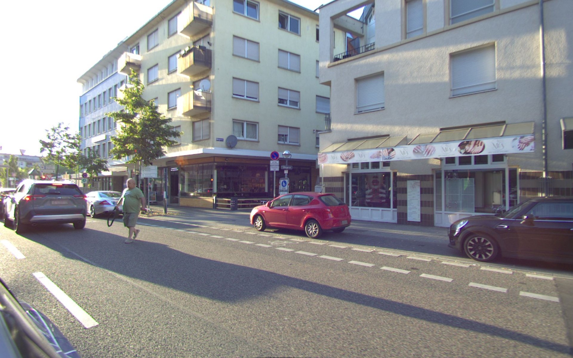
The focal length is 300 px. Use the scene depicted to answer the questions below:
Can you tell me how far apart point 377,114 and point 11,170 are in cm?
7731

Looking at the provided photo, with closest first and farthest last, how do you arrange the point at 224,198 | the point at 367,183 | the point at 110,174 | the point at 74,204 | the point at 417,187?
the point at 74,204 < the point at 417,187 < the point at 367,183 < the point at 224,198 < the point at 110,174

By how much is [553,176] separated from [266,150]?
17265 millimetres

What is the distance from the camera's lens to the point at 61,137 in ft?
107

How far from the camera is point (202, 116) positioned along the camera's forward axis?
2212 cm

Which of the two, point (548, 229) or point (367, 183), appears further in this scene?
point (367, 183)

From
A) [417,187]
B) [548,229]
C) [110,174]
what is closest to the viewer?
[548,229]

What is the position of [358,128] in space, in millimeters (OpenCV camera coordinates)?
(3510, -2219, 13634)

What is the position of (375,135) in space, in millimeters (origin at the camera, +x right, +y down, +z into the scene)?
(4145, -1819, 13135)

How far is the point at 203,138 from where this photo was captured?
2221cm

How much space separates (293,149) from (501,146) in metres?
16.8

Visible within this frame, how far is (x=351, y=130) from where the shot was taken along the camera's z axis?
13.9 metres

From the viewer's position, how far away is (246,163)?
2236 cm

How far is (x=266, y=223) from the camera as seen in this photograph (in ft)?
35.3

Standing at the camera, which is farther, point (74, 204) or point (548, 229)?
point (74, 204)

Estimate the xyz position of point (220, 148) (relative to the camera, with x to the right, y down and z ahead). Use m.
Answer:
(-4.37, -2.06, 21.34)

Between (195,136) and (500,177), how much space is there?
19231mm

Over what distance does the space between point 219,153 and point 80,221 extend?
391 inches

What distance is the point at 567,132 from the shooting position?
29.5ft

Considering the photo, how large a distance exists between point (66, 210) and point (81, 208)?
18.5 inches

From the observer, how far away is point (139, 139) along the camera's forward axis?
1830cm

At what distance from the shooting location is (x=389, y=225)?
12.0 meters

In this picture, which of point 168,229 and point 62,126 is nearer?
point 168,229
